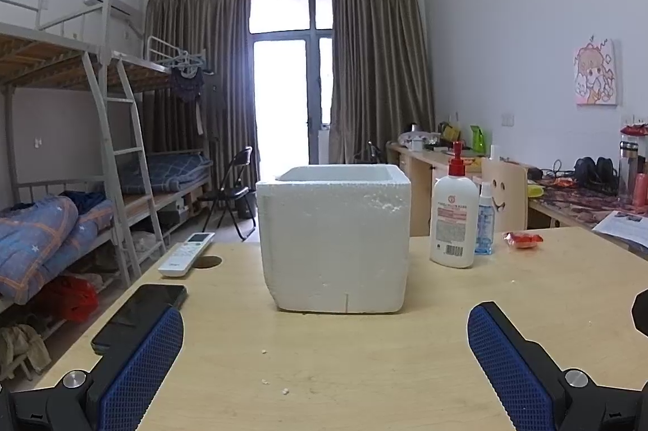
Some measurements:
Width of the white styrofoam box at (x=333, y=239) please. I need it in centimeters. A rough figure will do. 17 cm
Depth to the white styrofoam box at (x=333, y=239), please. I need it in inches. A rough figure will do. 15 in
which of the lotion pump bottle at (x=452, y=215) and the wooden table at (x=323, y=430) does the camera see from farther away The lotion pump bottle
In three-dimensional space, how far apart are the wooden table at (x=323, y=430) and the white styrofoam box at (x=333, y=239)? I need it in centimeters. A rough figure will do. 21 cm
